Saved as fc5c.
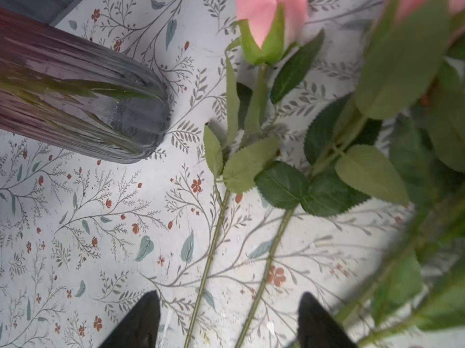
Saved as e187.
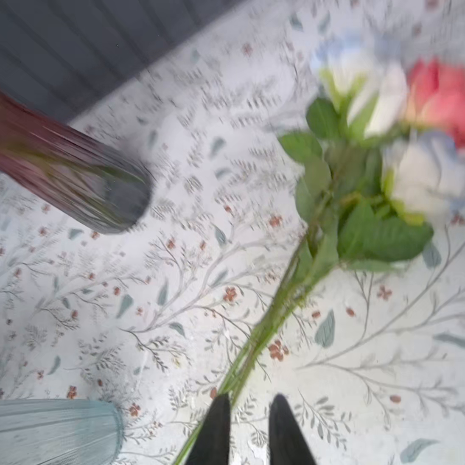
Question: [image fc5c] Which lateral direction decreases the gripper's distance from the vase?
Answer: Left

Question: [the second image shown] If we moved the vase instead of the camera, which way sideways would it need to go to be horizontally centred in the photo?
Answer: Right

